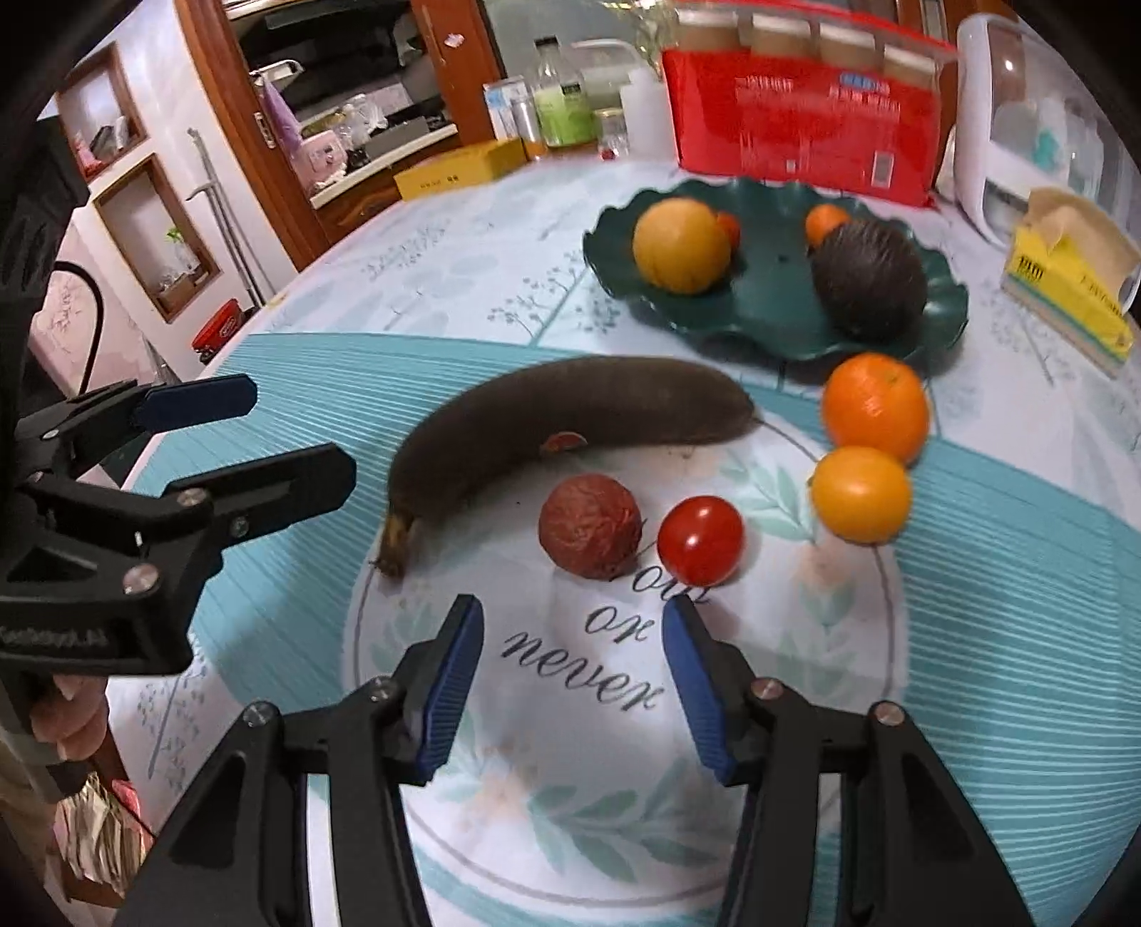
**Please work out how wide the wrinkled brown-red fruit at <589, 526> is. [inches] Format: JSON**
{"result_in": 1.3}

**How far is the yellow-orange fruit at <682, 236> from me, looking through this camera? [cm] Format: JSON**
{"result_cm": 18.6}

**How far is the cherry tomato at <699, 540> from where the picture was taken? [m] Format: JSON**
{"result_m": 0.120}

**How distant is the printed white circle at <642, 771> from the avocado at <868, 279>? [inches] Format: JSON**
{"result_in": 8.1}

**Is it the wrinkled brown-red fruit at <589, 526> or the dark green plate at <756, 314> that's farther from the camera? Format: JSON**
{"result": "dark green plate"}

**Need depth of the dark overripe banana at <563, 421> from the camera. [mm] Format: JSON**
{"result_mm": 155}

